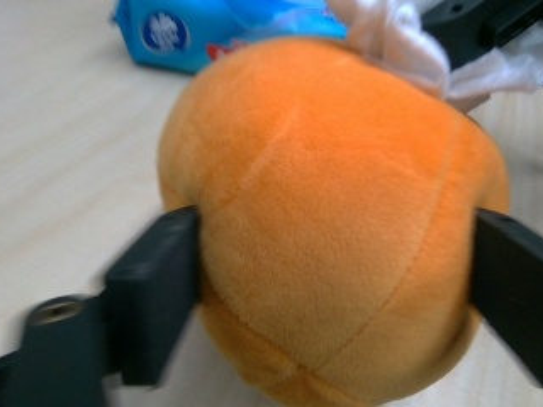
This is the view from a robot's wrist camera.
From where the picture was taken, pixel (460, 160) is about 3.7 inches away.
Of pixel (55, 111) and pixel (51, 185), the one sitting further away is pixel (55, 111).
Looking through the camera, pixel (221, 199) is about 3.3 inches away.
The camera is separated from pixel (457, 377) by 5.8 inches.
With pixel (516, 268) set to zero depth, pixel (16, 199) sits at 4.9 inches.
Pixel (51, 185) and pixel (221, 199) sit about 6.2 inches from each other.
